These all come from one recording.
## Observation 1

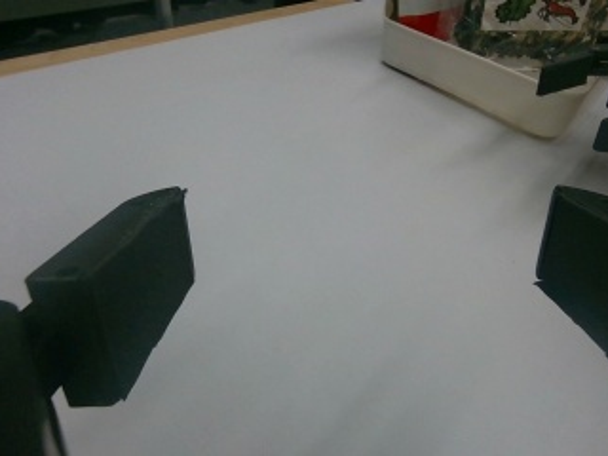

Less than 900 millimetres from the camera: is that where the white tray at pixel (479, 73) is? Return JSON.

{"answer": true}

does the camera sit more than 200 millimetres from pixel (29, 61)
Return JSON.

{"answer": true}

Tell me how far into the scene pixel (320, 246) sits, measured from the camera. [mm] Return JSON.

{"answer_mm": 253}

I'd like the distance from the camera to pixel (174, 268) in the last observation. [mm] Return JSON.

{"answer_mm": 86}

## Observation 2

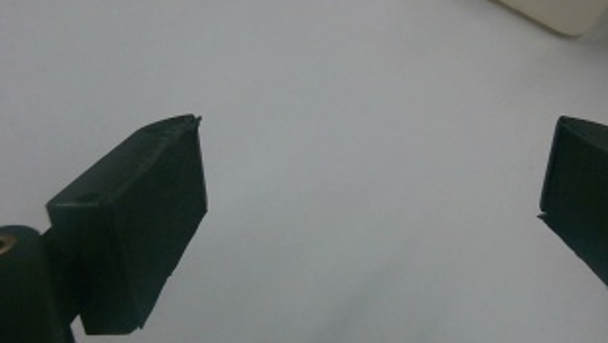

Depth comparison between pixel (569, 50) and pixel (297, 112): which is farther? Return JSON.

{"answer": "pixel (569, 50)"}

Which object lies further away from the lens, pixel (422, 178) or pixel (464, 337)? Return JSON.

{"answer": "pixel (422, 178)"}

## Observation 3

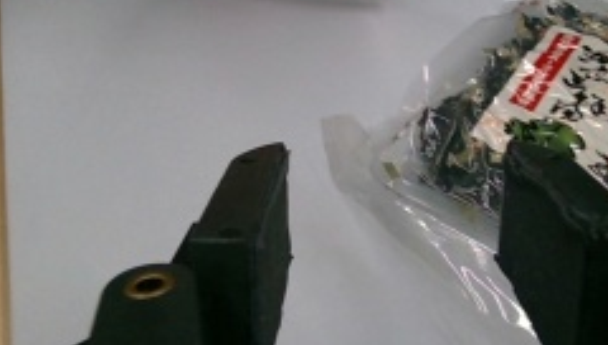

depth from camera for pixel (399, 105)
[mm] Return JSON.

{"answer_mm": 289}

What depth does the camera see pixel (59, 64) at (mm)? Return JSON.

{"answer_mm": 322}

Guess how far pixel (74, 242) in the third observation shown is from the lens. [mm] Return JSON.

{"answer_mm": 242}

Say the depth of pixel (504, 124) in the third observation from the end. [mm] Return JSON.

{"answer_mm": 389}

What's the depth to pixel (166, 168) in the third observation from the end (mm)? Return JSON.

{"answer_mm": 292}

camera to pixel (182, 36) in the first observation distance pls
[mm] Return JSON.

{"answer_mm": 463}

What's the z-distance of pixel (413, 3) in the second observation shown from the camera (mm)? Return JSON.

{"answer_mm": 382}

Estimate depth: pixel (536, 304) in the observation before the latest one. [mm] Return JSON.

{"answer_mm": 210}

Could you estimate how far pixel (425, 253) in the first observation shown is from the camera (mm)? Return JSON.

{"answer_mm": 255}

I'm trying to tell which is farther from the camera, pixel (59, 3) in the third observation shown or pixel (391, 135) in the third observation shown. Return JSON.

{"answer": "pixel (59, 3) in the third observation shown"}

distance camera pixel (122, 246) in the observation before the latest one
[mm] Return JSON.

{"answer_mm": 69}

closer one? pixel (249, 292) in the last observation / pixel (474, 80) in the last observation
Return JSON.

{"answer": "pixel (249, 292) in the last observation"}

